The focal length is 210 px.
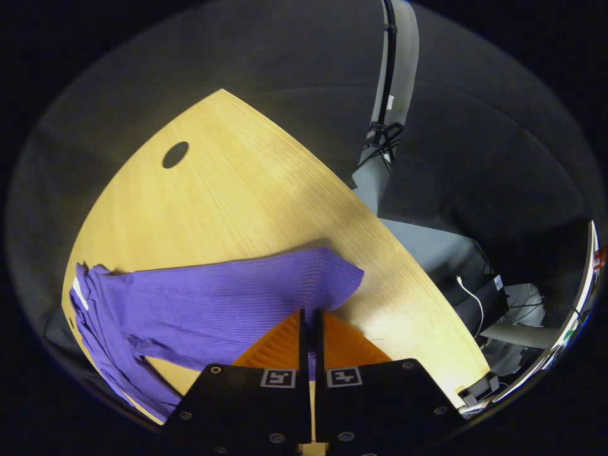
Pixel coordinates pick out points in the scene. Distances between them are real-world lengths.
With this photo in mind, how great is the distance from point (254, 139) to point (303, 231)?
148 mm

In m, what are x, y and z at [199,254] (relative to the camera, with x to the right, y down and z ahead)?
(-0.108, 0.030, 0.190)

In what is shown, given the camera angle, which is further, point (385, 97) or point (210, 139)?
point (385, 97)

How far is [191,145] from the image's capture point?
0.246 m

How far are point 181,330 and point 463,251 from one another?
1184 mm

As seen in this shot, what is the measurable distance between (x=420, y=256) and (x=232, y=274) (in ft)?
3.287

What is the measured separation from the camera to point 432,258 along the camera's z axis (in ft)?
2.903

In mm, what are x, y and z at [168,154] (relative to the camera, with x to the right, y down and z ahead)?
(-219, -137, 254)

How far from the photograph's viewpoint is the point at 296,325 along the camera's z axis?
4.47 inches

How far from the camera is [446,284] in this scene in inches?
31.69

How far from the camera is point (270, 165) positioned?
8.10 inches

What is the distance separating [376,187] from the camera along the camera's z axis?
1.084 m

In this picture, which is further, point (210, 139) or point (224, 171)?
point (210, 139)

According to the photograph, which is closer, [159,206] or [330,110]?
[159,206]

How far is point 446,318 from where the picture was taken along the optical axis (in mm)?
131

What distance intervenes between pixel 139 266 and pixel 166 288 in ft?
0.258

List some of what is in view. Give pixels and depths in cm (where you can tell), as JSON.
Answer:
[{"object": "grey post", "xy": [391, 94], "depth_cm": 40.0}, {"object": "sleeve", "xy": [227, 291], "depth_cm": 16.1}, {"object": "floor", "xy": [522, 202]}, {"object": "table", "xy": [227, 178], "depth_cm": 21.2}]

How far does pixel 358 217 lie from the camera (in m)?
0.172
